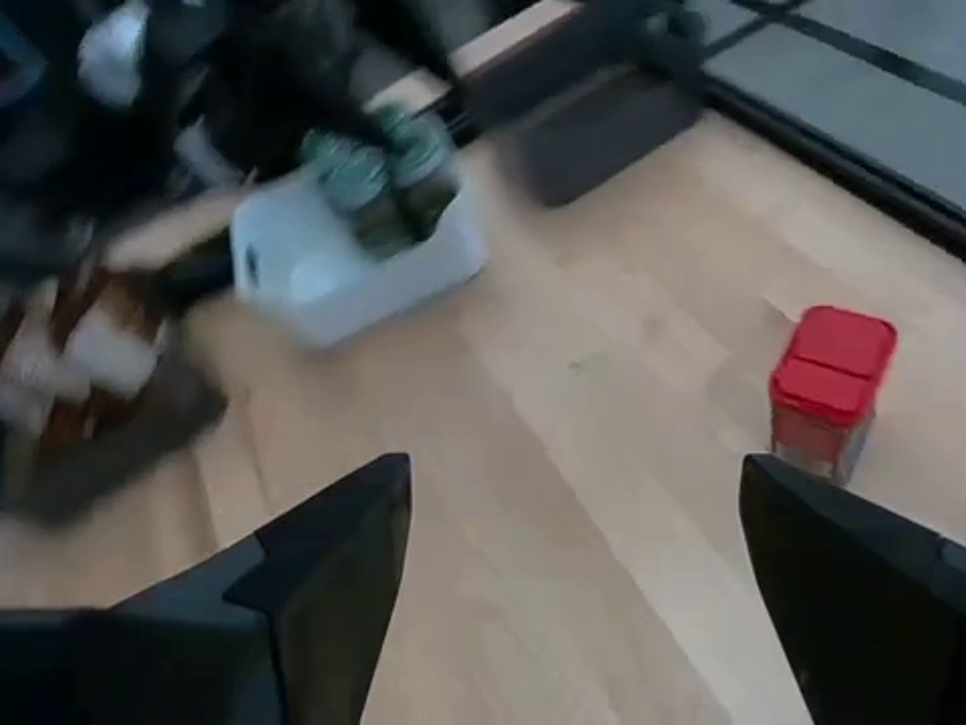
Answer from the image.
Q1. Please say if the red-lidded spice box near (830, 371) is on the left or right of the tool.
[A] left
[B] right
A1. B

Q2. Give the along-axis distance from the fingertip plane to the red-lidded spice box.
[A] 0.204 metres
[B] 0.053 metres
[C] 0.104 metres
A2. A

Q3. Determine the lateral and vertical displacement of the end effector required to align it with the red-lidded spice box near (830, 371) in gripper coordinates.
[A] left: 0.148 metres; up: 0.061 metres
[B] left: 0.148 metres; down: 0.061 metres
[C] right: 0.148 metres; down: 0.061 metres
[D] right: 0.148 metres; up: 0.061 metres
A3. C

